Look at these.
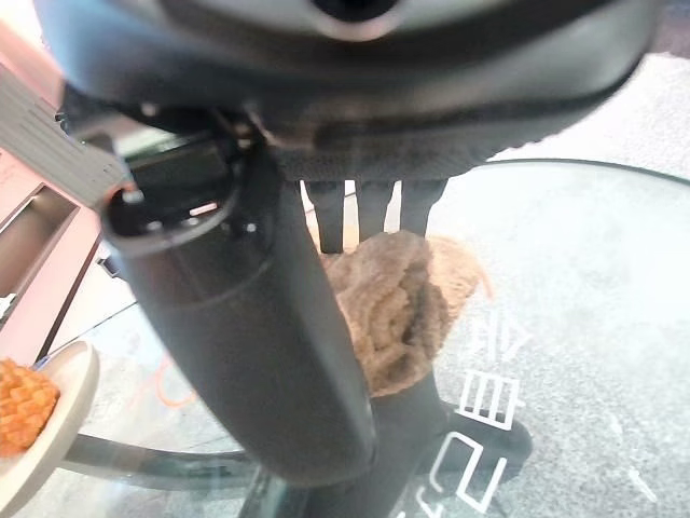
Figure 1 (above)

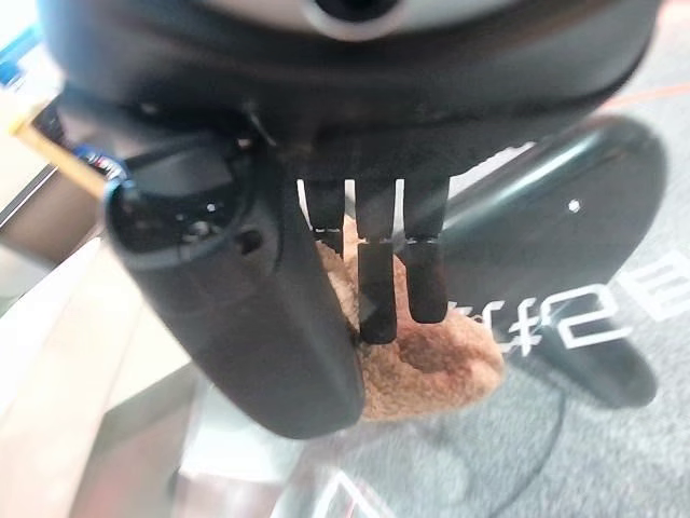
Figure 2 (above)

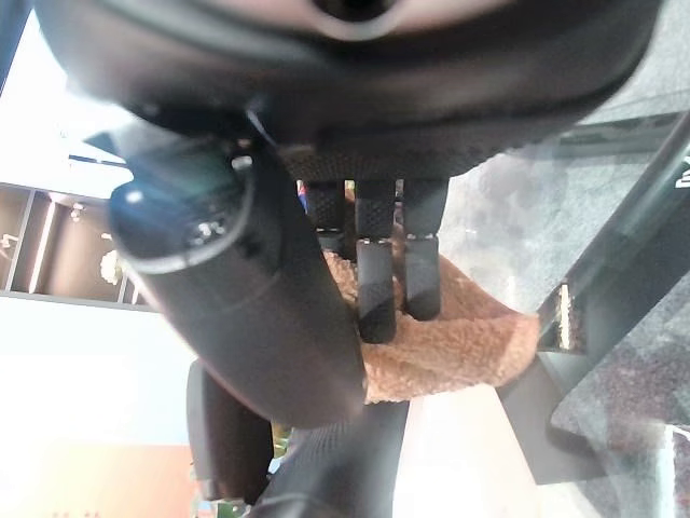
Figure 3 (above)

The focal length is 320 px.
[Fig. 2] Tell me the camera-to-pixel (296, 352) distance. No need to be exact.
0.07 m
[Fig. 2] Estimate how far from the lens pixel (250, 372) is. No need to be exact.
0.07 m
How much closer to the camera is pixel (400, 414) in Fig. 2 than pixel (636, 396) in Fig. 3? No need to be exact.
0.13 m
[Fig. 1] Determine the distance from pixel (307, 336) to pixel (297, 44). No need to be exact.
0.05 m
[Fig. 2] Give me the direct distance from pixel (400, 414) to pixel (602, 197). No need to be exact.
0.17 m
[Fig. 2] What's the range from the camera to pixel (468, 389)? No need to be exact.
0.11 m
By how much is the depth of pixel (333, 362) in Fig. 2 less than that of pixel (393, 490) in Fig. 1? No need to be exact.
0.07 m
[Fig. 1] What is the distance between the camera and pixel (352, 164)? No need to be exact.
0.06 m
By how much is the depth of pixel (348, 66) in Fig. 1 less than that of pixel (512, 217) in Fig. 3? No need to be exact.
0.75 m
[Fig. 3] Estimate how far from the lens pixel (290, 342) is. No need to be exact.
0.07 m
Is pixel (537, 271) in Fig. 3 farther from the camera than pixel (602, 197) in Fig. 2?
yes
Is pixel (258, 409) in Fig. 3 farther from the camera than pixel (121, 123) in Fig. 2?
yes
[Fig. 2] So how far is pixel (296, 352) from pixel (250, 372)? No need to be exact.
0.01 m
